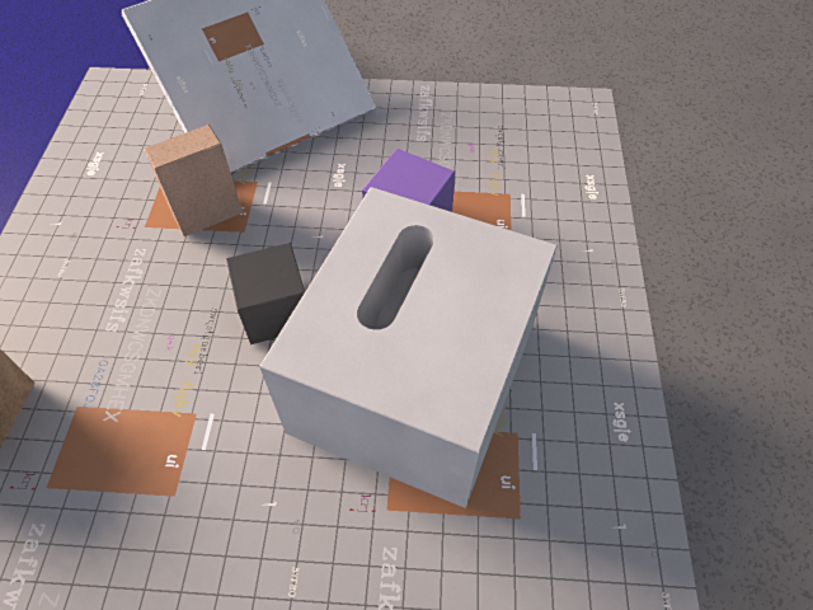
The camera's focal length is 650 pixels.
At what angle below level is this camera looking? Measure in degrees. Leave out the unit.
56
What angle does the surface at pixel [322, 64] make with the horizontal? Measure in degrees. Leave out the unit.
39
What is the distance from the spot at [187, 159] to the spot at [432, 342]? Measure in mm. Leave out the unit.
189
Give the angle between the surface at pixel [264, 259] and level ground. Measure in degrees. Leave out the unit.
0
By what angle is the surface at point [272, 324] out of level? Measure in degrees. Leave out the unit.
90
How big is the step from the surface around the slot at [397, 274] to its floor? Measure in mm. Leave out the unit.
36
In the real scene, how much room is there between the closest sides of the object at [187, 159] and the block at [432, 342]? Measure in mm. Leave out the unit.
100
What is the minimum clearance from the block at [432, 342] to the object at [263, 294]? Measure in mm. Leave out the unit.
16
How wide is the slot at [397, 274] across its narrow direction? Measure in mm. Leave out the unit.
18
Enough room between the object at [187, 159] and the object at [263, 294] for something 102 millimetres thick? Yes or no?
No
